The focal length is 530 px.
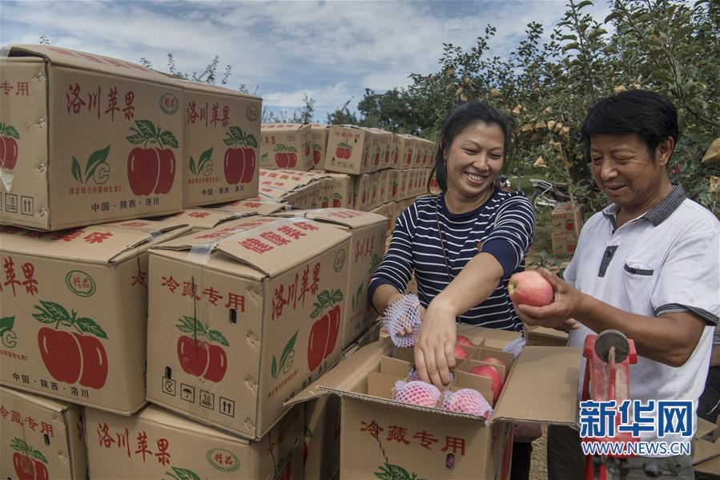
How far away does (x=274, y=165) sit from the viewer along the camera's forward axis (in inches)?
199

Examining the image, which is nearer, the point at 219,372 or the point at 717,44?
the point at 219,372

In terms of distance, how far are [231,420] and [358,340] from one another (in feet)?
2.27

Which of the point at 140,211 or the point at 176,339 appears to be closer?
the point at 176,339

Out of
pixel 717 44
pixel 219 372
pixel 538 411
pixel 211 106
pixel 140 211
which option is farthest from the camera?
pixel 717 44

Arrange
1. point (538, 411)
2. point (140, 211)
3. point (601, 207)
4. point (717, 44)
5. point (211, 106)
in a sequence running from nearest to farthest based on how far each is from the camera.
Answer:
1. point (538, 411)
2. point (140, 211)
3. point (211, 106)
4. point (717, 44)
5. point (601, 207)

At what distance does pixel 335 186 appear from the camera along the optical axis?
5000 mm

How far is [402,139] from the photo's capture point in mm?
7898

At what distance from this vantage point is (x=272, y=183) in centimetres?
325

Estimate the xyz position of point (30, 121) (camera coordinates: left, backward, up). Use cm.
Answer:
(82, -132, 30)

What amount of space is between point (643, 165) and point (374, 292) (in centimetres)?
87

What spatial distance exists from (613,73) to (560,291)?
2.97 meters

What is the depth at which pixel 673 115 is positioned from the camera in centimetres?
133

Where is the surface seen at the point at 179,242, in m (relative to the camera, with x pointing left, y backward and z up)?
(0.46, -1.35, -0.01)

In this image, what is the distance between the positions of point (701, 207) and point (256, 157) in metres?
1.58

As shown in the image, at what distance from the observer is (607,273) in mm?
1387

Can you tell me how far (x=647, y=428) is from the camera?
1.07 m

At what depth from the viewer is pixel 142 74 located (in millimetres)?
1588

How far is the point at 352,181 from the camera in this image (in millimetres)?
5699

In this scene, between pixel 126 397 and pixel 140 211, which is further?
pixel 140 211

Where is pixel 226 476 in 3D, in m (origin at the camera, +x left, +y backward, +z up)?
(0.33, -1.32, -0.59)

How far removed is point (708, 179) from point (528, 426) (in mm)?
1585

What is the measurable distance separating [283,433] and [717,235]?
1187 millimetres
